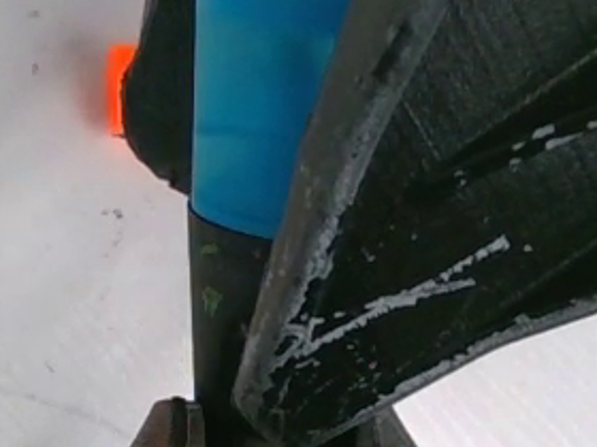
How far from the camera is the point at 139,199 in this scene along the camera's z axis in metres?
0.27

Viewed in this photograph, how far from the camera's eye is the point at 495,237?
9.8 centimetres

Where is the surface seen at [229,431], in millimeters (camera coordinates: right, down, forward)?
(-10, 31, 134)

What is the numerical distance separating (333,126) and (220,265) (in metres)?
0.04

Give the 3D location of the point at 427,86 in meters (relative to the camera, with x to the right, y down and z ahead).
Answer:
(0.012, -0.012, 0.086)

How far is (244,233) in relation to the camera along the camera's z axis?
0.12m

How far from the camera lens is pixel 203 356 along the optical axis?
0.13 metres

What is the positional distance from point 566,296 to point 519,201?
0.01 metres

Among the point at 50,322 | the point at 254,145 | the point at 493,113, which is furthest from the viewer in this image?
the point at 50,322

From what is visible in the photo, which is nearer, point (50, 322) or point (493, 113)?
point (493, 113)

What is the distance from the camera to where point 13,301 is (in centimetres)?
24.9

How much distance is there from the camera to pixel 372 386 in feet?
0.34

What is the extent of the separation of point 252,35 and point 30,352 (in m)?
0.16

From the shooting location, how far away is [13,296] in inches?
9.82

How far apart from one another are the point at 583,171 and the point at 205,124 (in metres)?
0.05

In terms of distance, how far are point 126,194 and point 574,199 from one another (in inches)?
7.36

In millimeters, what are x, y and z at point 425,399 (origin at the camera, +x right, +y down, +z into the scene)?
(39, 55, 285)

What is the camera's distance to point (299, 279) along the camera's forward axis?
94 mm

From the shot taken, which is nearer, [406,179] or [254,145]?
[406,179]

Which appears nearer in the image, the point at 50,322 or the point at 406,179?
the point at 406,179

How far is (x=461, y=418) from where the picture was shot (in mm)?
288

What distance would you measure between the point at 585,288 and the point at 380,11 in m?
0.04

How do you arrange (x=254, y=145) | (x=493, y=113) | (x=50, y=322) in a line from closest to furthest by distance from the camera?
(x=493, y=113), (x=254, y=145), (x=50, y=322)
